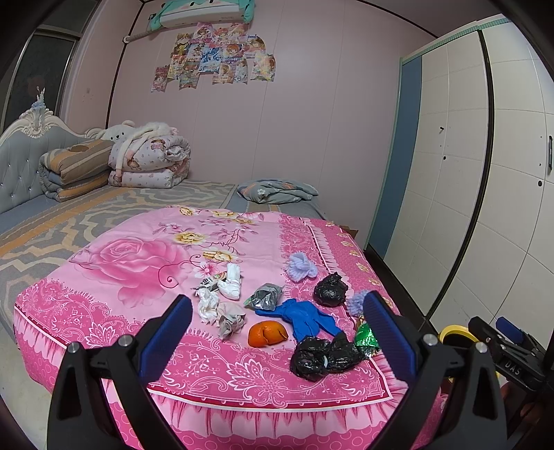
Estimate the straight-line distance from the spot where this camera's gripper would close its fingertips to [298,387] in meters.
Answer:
0.20

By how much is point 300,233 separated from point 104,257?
660 millimetres

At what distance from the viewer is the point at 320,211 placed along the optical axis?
133.9 cm

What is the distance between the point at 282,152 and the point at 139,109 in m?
1.56

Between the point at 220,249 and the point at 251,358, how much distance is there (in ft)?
1.25

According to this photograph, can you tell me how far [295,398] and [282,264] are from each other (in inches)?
14.83

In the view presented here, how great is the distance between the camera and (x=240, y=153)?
5.753 feet

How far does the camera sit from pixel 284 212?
1246 mm

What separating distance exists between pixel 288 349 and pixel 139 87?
2503 mm

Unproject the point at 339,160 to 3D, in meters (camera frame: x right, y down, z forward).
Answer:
(0.547, -0.663, 1.743)

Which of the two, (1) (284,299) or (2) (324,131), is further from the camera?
(2) (324,131)

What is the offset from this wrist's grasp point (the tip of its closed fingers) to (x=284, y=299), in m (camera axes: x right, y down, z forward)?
(0.016, 0.103, 0.314)

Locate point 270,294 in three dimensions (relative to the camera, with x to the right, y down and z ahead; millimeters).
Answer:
(-12, 113, 399)

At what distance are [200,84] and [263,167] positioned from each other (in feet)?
3.32

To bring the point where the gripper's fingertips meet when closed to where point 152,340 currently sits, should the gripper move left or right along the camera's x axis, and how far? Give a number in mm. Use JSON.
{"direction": "left", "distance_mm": 49}

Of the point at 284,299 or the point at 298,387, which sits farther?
the point at 284,299

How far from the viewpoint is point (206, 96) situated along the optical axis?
153.5 cm

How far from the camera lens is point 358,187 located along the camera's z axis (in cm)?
182.4

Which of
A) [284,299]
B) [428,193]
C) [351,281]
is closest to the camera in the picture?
[284,299]

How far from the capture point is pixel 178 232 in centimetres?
66.0

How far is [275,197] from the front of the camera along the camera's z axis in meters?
1.36

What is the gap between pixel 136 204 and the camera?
101.9 cm

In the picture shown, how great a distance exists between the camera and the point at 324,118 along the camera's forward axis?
1.60 meters

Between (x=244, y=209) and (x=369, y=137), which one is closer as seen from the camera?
(x=244, y=209)

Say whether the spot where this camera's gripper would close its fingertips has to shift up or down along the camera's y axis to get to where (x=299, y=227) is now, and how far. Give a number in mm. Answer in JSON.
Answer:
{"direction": "up", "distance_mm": 69}

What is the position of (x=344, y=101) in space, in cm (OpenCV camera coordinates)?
(59.1, -117.9, 152.5)

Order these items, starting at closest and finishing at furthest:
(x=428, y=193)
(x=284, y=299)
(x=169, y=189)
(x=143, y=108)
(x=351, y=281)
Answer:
1. (x=284, y=299)
2. (x=351, y=281)
3. (x=428, y=193)
4. (x=169, y=189)
5. (x=143, y=108)
